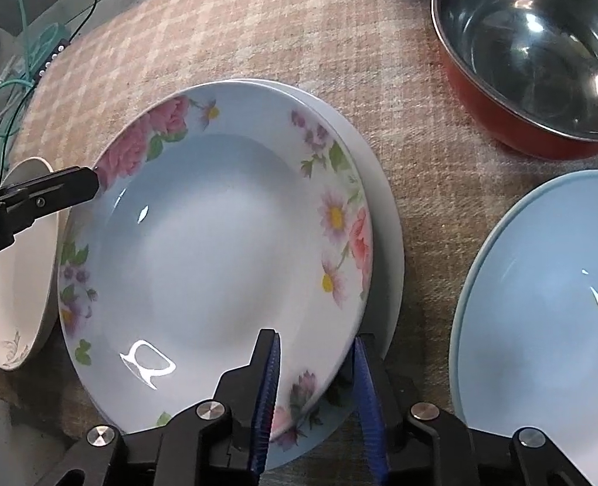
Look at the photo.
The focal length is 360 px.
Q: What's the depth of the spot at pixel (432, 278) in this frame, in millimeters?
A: 152 mm
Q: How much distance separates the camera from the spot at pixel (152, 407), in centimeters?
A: 15.5 cm
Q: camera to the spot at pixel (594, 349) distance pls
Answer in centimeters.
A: 10.7 cm
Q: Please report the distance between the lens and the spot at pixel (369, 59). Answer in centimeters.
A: 18.7 cm
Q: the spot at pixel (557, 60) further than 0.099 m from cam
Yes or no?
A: yes
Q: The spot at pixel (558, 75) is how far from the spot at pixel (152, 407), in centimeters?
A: 26.4 cm
